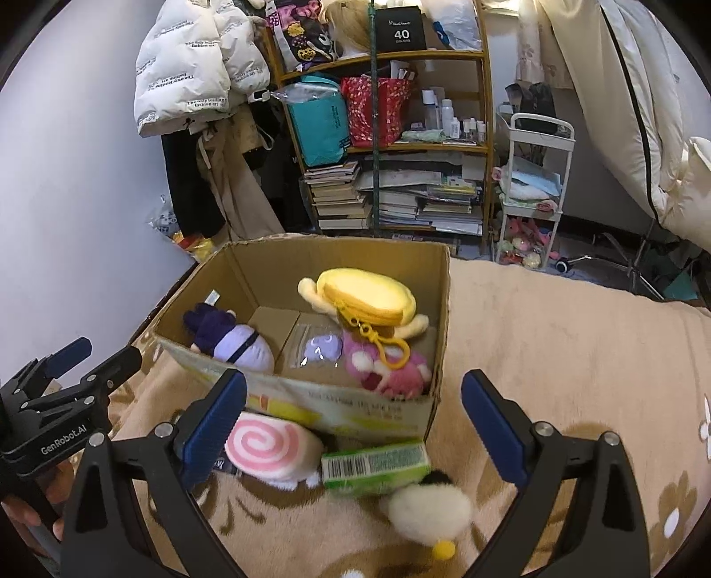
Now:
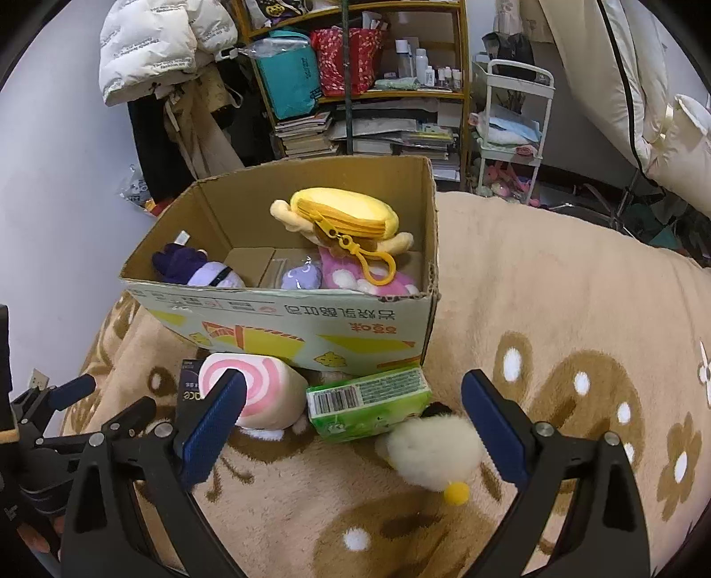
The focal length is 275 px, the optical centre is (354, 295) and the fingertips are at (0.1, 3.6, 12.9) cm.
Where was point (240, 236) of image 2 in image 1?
[267, 298]
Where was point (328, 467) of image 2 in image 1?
[334, 518]
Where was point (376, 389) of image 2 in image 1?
[382, 460]
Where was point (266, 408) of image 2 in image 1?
[283, 468]
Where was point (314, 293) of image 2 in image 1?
[334, 388]
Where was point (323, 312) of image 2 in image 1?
[341, 400]
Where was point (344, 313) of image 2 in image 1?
[359, 404]
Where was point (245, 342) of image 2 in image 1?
[268, 406]
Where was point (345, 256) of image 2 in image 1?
[365, 341]
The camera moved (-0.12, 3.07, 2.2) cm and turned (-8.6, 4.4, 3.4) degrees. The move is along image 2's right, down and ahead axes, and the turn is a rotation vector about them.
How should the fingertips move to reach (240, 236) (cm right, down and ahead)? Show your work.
Match in image 1: (267, 298)
Lens distortion: too large to triangulate
Depth ≈ 30.7 cm
Right of the camera ≈ -13.7 cm
Down from the camera ≈ -7.1 cm
Offset = (right, down, depth) − fingertips = (-13.7, -7.1, 30.7) − (0.1, 3.6, 12.9) = (-13.8, -10.7, 17.8) cm
Between the fingers? no
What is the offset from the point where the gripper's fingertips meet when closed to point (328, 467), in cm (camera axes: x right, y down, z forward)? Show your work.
Match in image 1: (334, 518)
Lens distortion: too large to triangulate
Depth ≈ 17.9 cm
Right of the camera ≈ -2.0 cm
Down from the camera ≈ 13.1 cm
Offset = (right, down, depth) − fingertips = (-2.0, 13.1, 17.9) − (0.1, 3.6, 12.9) = (-2.1, 9.5, 5.0) cm
Between the fingers? no
